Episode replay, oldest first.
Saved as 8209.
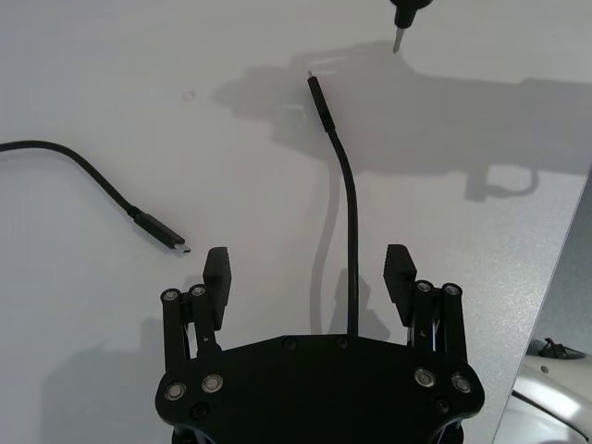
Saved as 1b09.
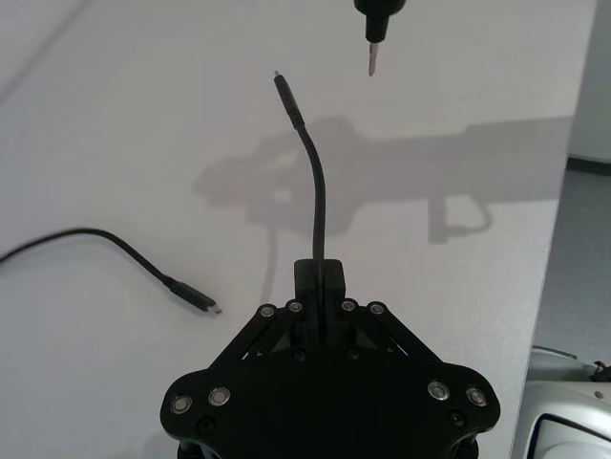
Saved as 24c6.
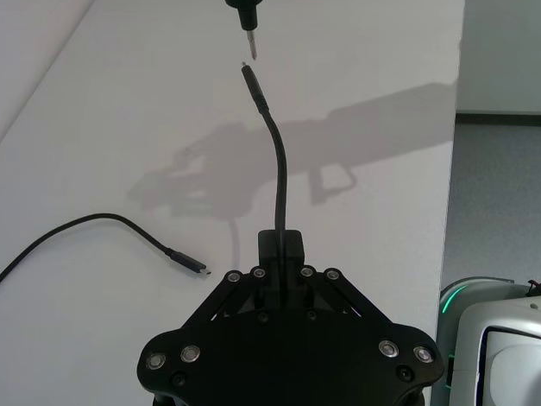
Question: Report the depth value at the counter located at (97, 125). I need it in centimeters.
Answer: It's about 36.9cm away.

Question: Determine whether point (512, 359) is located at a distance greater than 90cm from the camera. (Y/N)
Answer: N

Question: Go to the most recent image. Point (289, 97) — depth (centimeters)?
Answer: Roughly 36.8cm from the viewpoint.

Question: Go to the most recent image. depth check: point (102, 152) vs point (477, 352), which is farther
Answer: Point (477, 352) sits farther back.

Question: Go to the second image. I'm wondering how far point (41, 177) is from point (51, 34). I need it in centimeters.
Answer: Somewhere around 20.5cm.

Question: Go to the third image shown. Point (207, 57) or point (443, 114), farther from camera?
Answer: Point (207, 57), I'd say.

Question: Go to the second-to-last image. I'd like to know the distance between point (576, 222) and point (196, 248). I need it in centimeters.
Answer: It's about 128.5cm.

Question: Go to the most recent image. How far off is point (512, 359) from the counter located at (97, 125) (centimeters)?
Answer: They're about 81.7cm apart.

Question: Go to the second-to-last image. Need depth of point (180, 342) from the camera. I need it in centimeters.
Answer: The camera is 22.6cm from point (180, 342).

